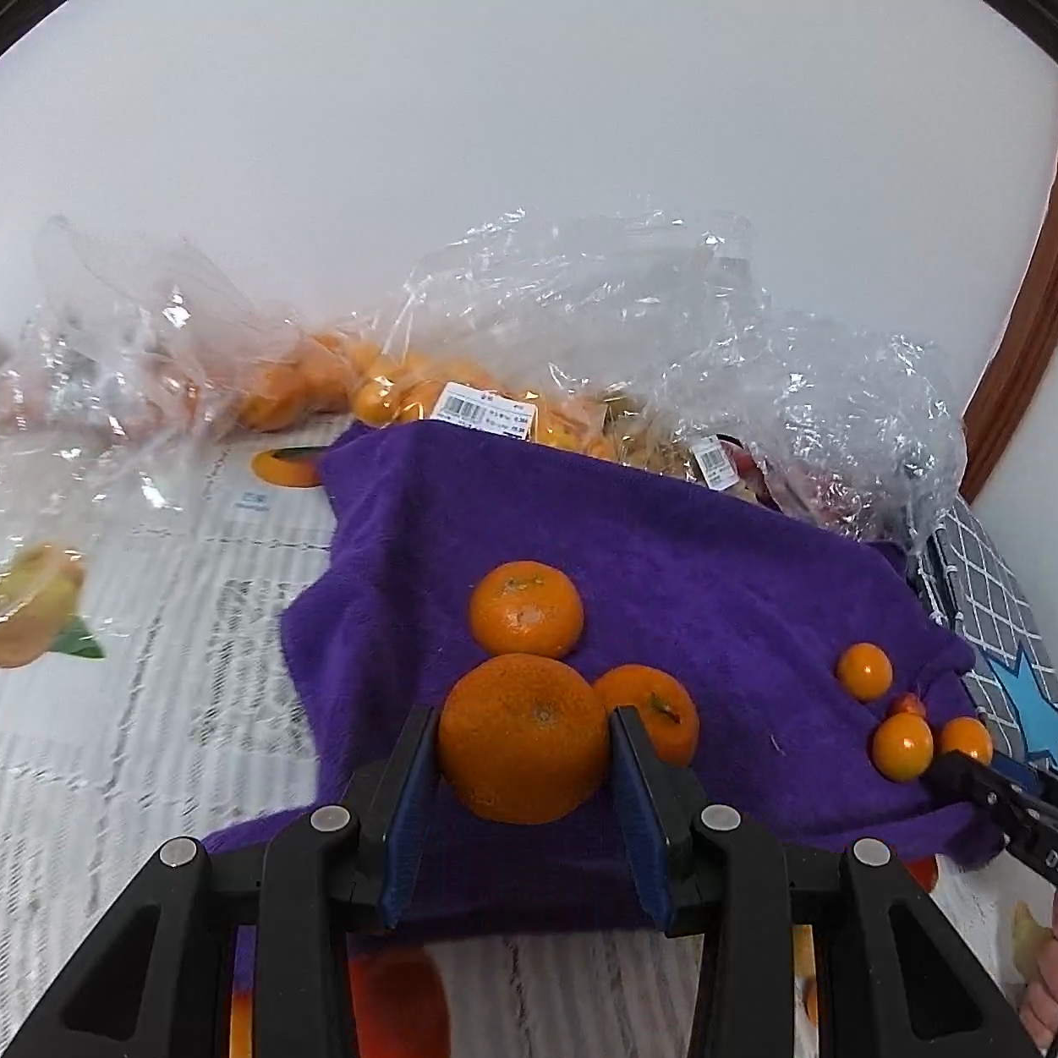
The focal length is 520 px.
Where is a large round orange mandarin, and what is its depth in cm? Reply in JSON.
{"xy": [524, 749], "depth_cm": 10.2}
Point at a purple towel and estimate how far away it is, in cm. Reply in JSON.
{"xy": [712, 589], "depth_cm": 27.3}
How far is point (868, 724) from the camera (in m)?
0.223
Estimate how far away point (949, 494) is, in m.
0.304
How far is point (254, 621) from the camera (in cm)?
18.0
